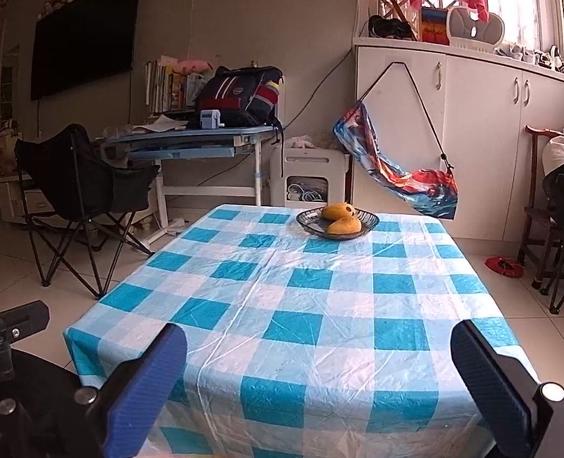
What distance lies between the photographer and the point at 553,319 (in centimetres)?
88.0

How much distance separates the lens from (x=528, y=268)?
1.252m

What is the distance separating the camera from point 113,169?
1097 millimetres

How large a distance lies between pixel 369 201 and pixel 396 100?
47.5cm

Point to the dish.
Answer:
[312,222]

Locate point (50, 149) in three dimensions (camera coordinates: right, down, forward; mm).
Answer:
(-862, -292, 950)

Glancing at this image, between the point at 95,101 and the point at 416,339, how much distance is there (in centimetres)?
234.4

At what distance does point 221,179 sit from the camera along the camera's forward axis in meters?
1.768

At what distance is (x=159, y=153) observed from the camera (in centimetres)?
136.7

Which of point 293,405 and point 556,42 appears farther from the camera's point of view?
point 556,42

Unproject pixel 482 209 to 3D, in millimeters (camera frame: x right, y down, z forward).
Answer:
(945, -100, 1330)

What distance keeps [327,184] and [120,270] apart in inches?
40.62

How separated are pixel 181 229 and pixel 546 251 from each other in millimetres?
1821

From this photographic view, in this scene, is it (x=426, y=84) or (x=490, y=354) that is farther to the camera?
(x=426, y=84)

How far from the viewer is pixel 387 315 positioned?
334 millimetres

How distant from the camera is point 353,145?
1333 millimetres

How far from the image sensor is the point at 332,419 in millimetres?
235

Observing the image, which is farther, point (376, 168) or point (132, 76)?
point (132, 76)

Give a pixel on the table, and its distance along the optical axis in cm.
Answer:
(319, 304), 36.4 cm
